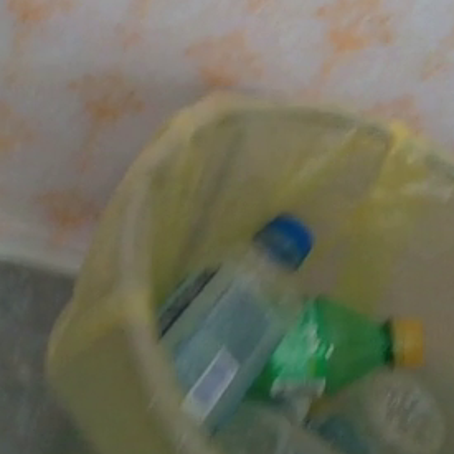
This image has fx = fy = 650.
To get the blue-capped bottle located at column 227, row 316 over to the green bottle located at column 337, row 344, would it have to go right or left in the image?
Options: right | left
right
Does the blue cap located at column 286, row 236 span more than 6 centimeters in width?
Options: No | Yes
No
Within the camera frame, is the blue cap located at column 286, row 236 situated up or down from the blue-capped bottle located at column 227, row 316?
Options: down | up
up
